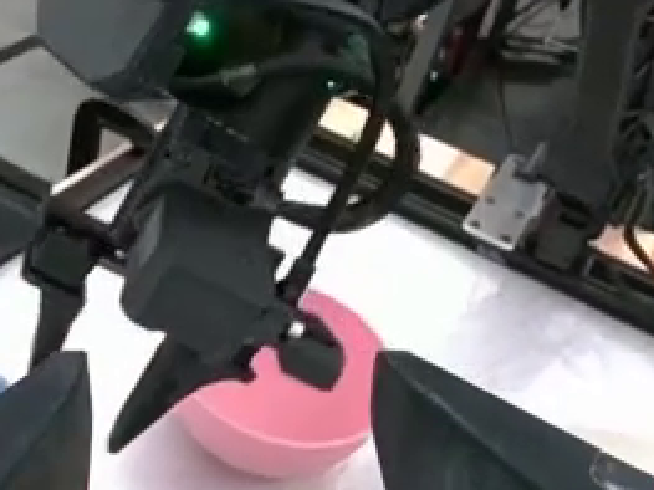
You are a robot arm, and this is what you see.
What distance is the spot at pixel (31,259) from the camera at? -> 12.8 inches
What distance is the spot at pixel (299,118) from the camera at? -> 12.5 inches
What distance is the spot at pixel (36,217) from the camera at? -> 12.8 inches
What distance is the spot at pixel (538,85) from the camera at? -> 138.5 inches
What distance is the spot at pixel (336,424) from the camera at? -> 21.7 inches
